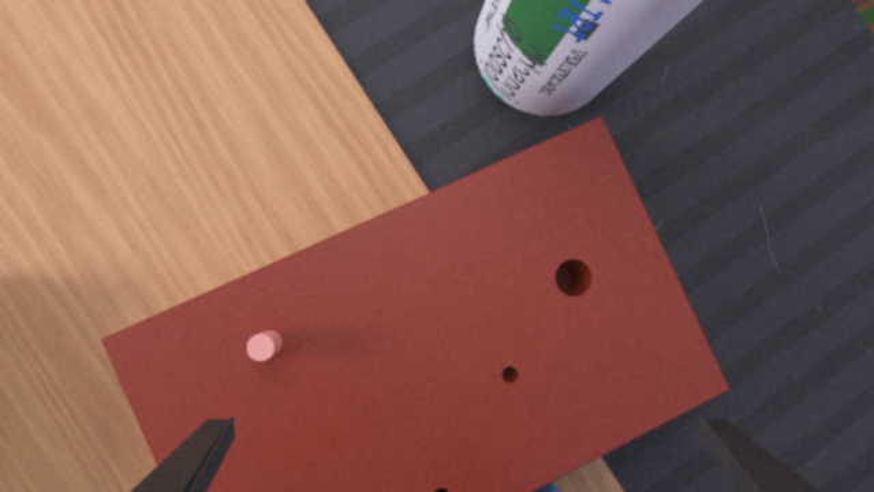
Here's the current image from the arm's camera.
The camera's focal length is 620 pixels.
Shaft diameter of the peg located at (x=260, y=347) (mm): 7 millimeters
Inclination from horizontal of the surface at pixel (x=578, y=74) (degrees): 90°
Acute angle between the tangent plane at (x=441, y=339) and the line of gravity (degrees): 90°
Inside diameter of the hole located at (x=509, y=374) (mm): 5 millimeters
